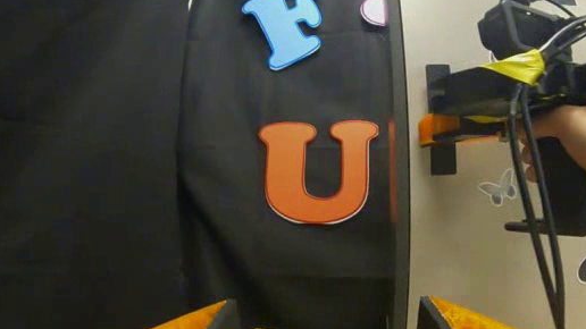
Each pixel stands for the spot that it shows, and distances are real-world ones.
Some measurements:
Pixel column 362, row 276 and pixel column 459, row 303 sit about 467 mm from each other.
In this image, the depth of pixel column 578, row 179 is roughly 188 mm.
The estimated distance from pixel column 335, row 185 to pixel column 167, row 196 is 434 mm.
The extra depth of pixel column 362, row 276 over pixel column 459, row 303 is 452 mm.
